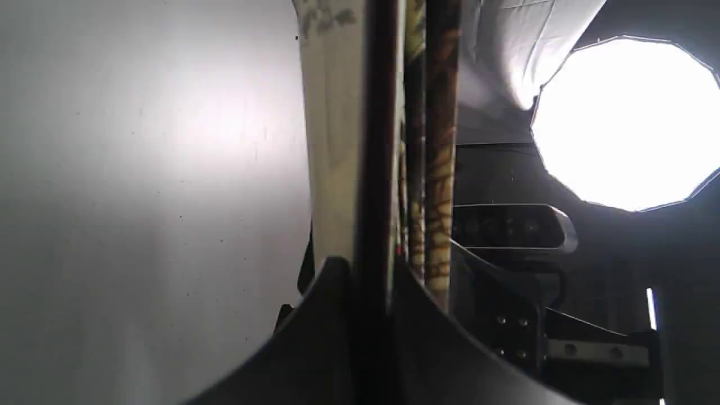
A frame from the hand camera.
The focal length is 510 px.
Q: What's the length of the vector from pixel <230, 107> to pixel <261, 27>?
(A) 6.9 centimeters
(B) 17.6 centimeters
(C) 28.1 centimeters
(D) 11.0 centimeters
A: (D) 11.0 centimeters
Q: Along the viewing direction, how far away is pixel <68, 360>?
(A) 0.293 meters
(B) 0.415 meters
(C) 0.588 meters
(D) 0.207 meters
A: (D) 0.207 meters
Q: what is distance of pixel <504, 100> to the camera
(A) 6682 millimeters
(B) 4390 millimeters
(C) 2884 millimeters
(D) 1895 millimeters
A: (C) 2884 millimeters
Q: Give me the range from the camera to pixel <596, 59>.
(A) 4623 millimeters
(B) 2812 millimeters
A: (B) 2812 millimeters
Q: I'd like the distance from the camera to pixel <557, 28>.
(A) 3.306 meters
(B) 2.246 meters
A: (B) 2.246 meters
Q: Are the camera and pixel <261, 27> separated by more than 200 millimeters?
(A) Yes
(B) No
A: (A) Yes
